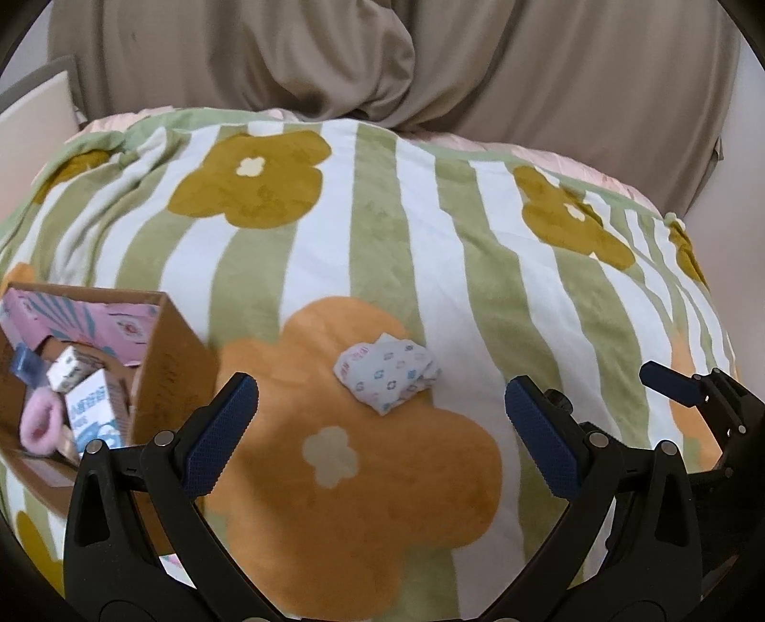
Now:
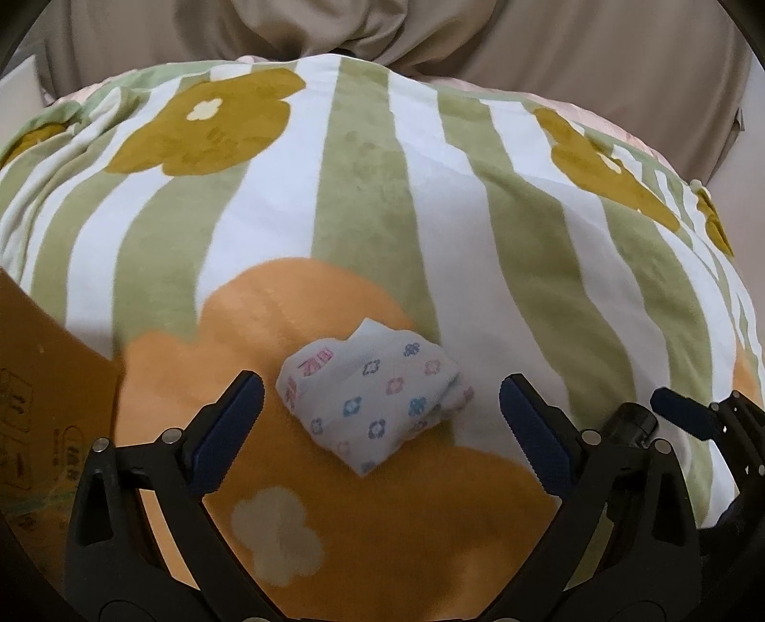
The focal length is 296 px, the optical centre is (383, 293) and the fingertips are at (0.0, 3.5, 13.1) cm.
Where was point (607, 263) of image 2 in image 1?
[553, 297]
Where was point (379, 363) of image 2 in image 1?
[392, 354]
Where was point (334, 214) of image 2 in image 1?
[361, 266]
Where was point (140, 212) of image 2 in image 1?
[222, 255]
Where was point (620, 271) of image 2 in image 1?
[563, 303]
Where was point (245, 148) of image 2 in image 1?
[292, 209]
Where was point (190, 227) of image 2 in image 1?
[266, 270]
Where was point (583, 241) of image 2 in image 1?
[534, 283]
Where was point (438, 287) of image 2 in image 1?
[426, 315]
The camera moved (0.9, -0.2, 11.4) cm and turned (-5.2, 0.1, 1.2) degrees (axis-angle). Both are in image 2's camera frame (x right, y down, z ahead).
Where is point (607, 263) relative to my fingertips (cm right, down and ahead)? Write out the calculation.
Match in image 1: (553, 297)
Lens distortion: too large to triangulate
Depth by eye ≈ 20.1 cm
Right of the camera ≈ 19.4 cm
Down from the camera ≈ -2.6 cm
Offset = (right, down, depth) - fingertips = (19.4, -2.6, 20.1) - (0.0, 3.5, 13.1) = (19.4, -6.1, 7.0) cm
Between the fingers? no
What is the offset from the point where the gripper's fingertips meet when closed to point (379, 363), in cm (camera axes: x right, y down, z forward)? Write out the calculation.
Match in image 1: (392, 354)
Lens distortion: small
Without the rotation = (392, 354) rotated by (5.2, -0.1, -1.2) degrees = (392, 326)
Shift in y = 326 - 363 = -37 px
Pixels from centre = 326 - 293 = 33 px
Depth = (focal length · move down - pixels from centre · move ahead) / shift = (296 · (-0.2) - 33 · 11.4) / (-37) = (-59.2 - 376.2) / (-37) = -435.4 / (-37) = 11.8 cm
Right of the camera = (x - centre x) · depth / focal length = (379 - 383) · 11.8 / 296 = -0.2 cm
Down from the camera = (y - centre y) · depth / focal length = (363 - 293) · 11.8 / 296 = 2.8 cm
Offset = (right, down, depth) - fingertips = (-0.2, 2.8, 11.8) - (0.0, 3.5, 13.1) = (-0.2, -0.7, -1.3) cm
Between the fingers? yes
